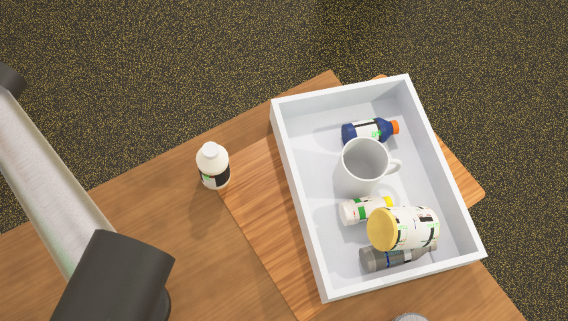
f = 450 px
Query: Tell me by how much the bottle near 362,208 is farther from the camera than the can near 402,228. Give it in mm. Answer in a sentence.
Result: How much farther the bottle near 362,208 is than the can near 402,228 from the camera: 113 millimeters.
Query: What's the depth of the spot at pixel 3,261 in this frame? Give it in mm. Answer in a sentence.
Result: The depth of the spot at pixel 3,261 is 813 millimeters.
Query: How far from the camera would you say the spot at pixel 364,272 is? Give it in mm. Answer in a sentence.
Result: The camera depth at the spot at pixel 364,272 is 842 millimeters.
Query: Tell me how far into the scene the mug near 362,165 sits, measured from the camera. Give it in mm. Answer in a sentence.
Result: The camera sees the mug near 362,165 at a depth of 927 millimeters.
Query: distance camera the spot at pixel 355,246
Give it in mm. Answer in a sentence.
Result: The photo places the spot at pixel 355,246 at a depth of 861 millimeters.
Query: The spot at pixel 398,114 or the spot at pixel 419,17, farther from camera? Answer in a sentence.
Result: From the camera's viewpoint, the farther of the spot at pixel 398,114 and the spot at pixel 419,17 is the spot at pixel 419,17.
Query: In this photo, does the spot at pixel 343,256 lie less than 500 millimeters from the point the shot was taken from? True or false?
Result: false
